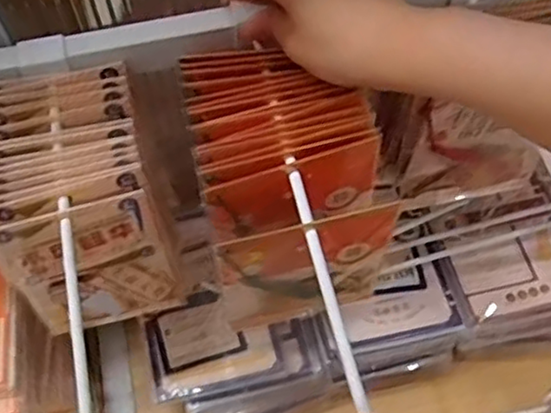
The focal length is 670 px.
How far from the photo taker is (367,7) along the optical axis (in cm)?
32.5

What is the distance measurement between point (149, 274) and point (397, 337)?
0.838 ft

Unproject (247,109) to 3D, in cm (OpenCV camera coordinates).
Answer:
(-1.6, -5.5, 38.6)

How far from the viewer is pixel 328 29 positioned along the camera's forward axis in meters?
0.334

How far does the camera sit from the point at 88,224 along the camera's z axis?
14.36 inches

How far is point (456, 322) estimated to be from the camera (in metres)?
0.587

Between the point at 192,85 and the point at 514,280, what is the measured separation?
1.211 ft

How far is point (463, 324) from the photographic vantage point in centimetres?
58.6

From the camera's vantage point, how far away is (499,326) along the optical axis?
60.0cm

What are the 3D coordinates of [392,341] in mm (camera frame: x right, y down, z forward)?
(101, 116, 584)

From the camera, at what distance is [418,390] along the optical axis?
62.4 centimetres

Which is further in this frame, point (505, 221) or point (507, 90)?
point (505, 221)

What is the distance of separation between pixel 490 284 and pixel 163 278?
31.7 centimetres

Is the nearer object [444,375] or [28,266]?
[28,266]

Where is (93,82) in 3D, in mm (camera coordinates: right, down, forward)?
(-106, -72, 392)

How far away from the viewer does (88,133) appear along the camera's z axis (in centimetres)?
37.9

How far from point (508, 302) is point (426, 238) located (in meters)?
0.090

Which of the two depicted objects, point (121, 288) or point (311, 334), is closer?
point (121, 288)

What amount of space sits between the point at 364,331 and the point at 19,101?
0.341 m

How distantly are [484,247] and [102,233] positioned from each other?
1.235 ft

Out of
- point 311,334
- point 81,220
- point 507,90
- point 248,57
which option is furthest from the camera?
point 311,334

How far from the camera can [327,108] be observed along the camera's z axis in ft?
1.237

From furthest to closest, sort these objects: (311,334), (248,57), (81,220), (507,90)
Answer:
(311,334)
(248,57)
(81,220)
(507,90)
